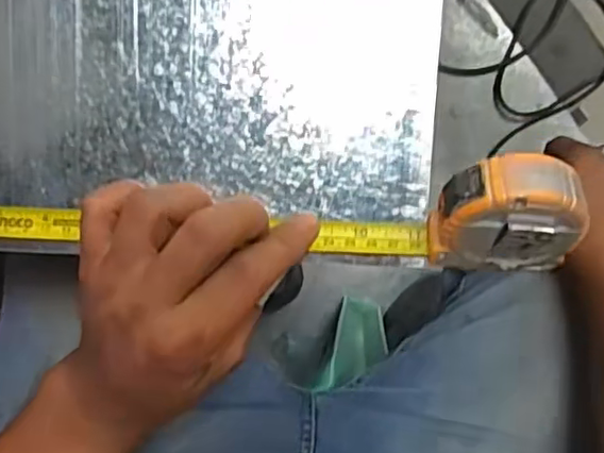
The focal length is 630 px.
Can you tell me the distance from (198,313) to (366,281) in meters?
0.737

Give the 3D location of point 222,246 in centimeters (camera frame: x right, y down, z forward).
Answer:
(-3.3, 0.8, 25.9)

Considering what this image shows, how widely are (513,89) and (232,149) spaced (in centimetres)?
76.3

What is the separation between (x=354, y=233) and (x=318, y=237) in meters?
0.017

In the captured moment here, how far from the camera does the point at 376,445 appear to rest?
0.463m

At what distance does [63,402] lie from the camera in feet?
1.018

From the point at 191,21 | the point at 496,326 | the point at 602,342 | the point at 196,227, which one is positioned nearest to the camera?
the point at 196,227

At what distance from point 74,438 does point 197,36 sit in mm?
208

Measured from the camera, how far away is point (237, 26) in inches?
11.75

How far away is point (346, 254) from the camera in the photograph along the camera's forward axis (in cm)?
30.5

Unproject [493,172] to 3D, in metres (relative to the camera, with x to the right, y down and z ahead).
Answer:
(0.076, -0.021, 0.261)

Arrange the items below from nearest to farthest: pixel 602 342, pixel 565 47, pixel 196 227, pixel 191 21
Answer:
pixel 196 227, pixel 191 21, pixel 602 342, pixel 565 47

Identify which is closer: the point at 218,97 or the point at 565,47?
the point at 218,97

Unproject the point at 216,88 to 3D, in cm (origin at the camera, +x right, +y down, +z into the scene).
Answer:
(-4.1, -6.5, 30.0)

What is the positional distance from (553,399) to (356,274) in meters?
0.525

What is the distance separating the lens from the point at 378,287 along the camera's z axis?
977mm

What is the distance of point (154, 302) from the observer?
26.1 centimetres

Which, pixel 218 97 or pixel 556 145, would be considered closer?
pixel 218 97

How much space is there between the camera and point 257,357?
0.961m

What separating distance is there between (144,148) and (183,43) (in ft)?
0.174

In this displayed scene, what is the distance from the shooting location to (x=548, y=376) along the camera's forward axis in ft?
1.539

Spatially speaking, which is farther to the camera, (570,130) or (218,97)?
(570,130)

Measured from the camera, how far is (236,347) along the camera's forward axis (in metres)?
0.302
